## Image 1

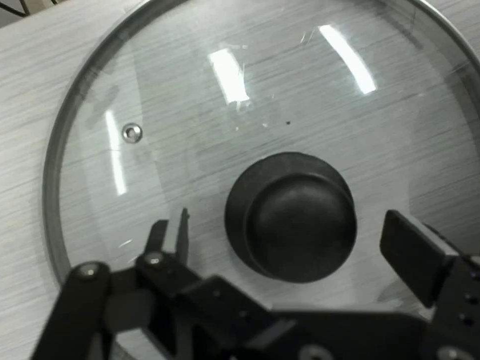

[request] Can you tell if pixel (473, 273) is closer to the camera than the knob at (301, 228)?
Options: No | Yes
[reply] Yes
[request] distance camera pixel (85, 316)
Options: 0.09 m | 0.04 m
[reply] 0.09 m
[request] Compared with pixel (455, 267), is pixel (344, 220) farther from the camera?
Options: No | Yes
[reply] Yes
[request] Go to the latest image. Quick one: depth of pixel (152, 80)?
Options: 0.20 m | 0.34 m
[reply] 0.20 m
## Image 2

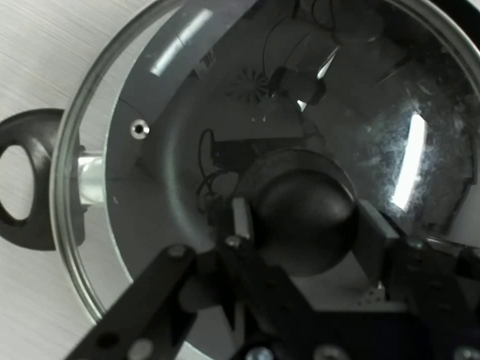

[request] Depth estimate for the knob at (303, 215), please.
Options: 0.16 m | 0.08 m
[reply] 0.16 m
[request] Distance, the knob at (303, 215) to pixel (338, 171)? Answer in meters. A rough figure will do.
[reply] 0.03 m.
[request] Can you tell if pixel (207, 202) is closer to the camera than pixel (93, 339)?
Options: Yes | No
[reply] No
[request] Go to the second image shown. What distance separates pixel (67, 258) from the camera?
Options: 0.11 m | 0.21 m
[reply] 0.21 m
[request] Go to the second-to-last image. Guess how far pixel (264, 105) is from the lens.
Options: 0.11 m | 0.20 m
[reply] 0.20 m
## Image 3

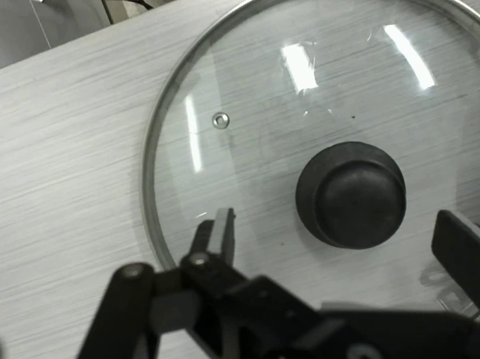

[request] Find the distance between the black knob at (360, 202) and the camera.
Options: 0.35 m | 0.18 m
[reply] 0.18 m
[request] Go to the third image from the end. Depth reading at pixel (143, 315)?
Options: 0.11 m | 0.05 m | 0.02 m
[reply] 0.11 m
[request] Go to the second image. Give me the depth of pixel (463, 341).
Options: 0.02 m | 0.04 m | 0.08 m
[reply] 0.08 m
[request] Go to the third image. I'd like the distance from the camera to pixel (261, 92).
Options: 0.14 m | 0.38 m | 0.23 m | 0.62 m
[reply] 0.23 m
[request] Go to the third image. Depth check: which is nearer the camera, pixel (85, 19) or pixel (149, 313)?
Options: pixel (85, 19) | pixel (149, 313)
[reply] pixel (149, 313)
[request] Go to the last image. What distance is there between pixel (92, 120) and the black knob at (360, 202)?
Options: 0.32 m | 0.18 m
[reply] 0.18 m
